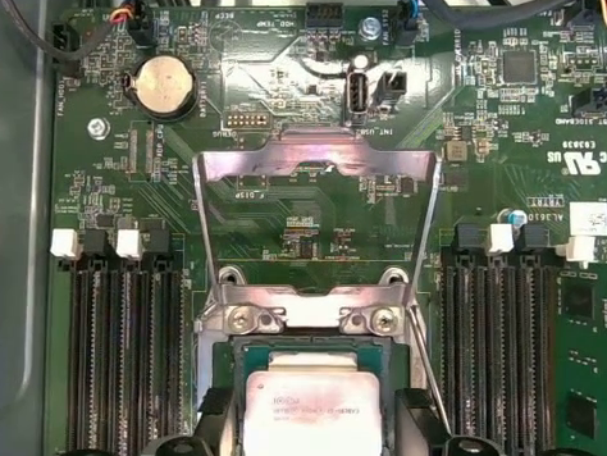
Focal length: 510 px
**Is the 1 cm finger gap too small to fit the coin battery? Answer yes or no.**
yes

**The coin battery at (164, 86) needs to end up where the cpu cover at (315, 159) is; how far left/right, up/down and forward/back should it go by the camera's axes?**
5.1 cm right; 2.5 cm down; 0.0 cm back

